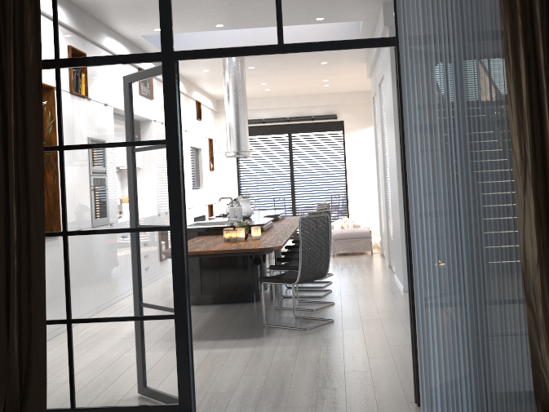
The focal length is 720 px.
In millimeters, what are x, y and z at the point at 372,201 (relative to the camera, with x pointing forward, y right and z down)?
(16675, 2263, -116)

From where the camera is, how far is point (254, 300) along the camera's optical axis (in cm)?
828

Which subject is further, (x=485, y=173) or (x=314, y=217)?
(x=314, y=217)

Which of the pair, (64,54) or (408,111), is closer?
(408,111)

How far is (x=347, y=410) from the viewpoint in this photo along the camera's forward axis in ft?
13.9

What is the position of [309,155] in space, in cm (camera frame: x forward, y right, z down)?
(1714, 84, -121)

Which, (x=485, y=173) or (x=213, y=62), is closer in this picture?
(x=485, y=173)

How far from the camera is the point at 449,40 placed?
3907mm

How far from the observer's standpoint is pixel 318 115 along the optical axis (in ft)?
54.3

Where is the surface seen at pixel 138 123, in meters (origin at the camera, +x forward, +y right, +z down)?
(4.32, -0.81, -0.49)

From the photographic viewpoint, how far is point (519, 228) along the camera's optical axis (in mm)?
3728

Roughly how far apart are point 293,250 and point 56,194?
5.38 m

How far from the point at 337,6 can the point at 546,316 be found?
2087 millimetres

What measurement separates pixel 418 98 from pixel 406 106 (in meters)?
0.09

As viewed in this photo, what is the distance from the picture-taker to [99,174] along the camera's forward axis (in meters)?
4.35

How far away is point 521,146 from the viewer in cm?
375

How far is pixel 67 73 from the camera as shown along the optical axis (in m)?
4.35

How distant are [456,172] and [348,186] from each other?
1279 cm

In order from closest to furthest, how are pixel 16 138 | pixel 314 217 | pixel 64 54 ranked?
1. pixel 16 138
2. pixel 64 54
3. pixel 314 217

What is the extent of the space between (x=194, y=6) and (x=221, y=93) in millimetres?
11487

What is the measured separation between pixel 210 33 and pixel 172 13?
0.26 metres

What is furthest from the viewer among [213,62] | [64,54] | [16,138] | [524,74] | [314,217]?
[213,62]

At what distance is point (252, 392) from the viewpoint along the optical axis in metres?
4.74
